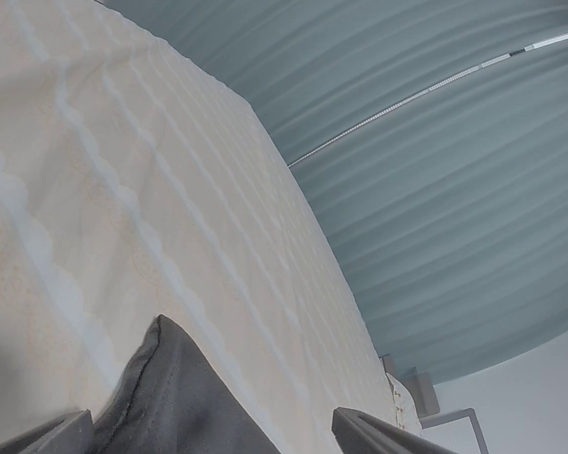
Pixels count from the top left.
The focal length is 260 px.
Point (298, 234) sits 618 mm from the camera.
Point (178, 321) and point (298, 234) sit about 484 mm from each other.
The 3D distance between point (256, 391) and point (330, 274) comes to 638 mm.
